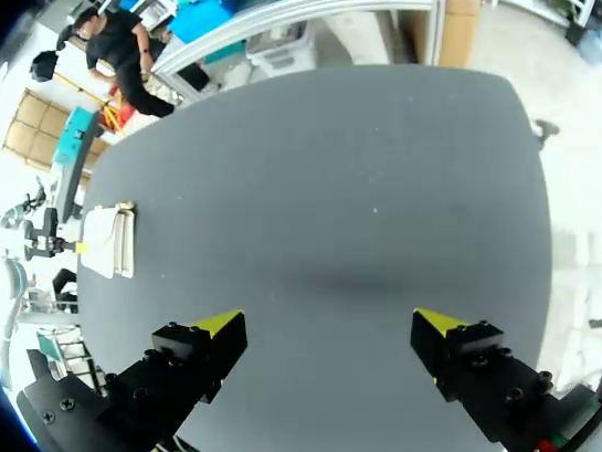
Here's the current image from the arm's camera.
Q1. Of point (472, 308) and point (229, 182), which is a longer way from the camera?
A1. Point (229, 182).

Q2. Give me the range from the camera to point (458, 184). No need to be exact. Don't use digits.
A2. Two hundred nine millimetres.

Q3. Depth to the table at (327, 195), please. No need to be exact. Don't use digits.
A3. Two hundred sixty millimetres.

Q4. Depth check: which is nearer the camera, point (433, 179) or point (473, 364)?
A4. Point (473, 364).

Q5. How far does the camera sit from point (171, 196)? No need to be exact. Don't use digits.
A5. Three hundred fifty-nine millimetres.

Q6. the camera and point (144, 243) less than 600 millimetres apart?
A6. Yes.

